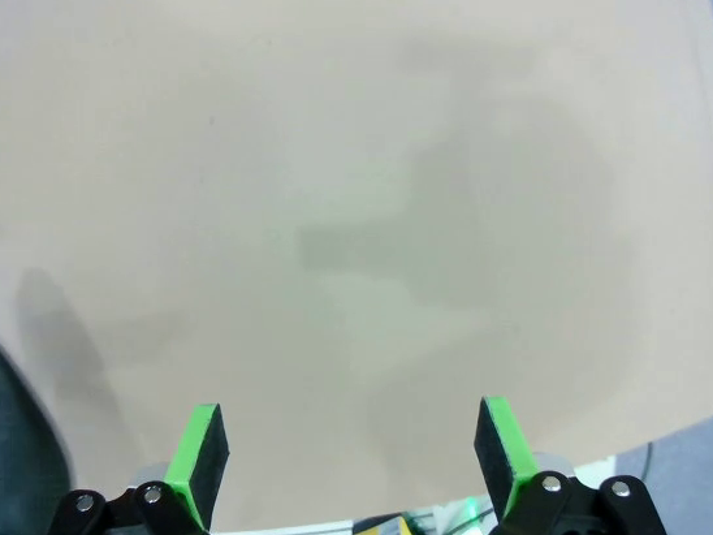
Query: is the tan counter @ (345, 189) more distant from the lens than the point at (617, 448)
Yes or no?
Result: No
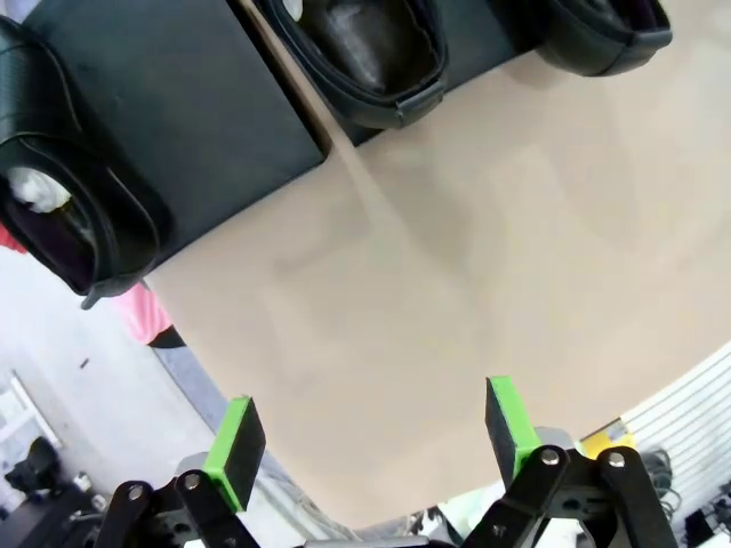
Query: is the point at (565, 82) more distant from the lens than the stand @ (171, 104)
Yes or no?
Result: Yes
